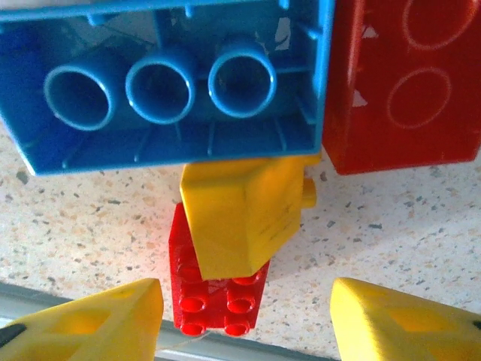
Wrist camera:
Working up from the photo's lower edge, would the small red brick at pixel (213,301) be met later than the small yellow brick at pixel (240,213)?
No
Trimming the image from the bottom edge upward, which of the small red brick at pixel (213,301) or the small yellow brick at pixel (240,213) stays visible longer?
The small yellow brick
